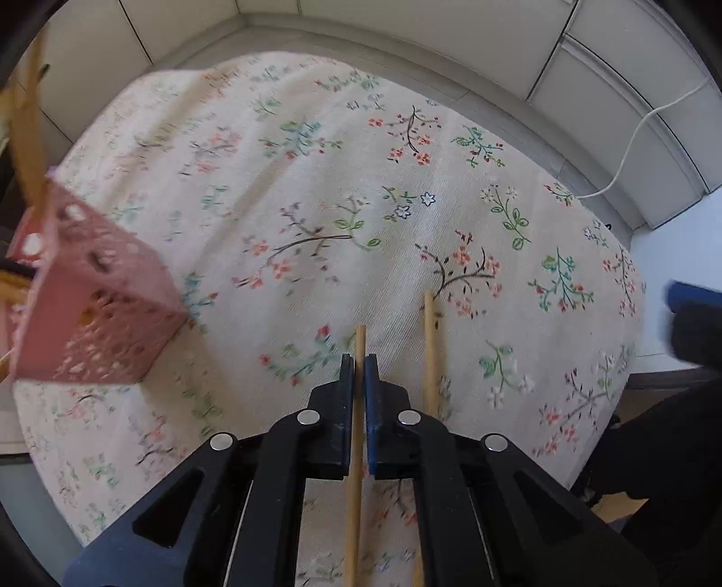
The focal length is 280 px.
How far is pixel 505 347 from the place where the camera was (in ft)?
0.454

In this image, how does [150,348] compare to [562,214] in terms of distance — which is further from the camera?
[562,214]

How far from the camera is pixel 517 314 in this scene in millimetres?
142

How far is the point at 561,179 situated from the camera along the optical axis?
0.476m

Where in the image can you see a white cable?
(632,140)

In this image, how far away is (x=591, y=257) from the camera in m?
0.149

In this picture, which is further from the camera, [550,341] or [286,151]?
[286,151]

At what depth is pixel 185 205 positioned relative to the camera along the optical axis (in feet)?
0.517

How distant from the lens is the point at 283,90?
18.2 cm

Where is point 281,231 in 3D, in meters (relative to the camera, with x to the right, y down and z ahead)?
(-0.045, -0.036, 0.151)

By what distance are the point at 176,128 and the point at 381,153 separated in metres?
0.189

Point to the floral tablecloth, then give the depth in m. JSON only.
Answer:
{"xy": [316, 189], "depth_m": 0.157}

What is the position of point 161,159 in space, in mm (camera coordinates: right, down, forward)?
(-168, -114, 168)

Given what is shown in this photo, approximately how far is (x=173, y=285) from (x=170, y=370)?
0.051 metres

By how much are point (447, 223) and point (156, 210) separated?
0.202 meters

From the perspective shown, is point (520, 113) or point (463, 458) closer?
point (463, 458)

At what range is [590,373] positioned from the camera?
13.1cm

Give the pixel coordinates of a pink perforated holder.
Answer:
(90, 316)

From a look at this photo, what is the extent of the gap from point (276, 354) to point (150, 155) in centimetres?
21.0

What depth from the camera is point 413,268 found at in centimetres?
14.7
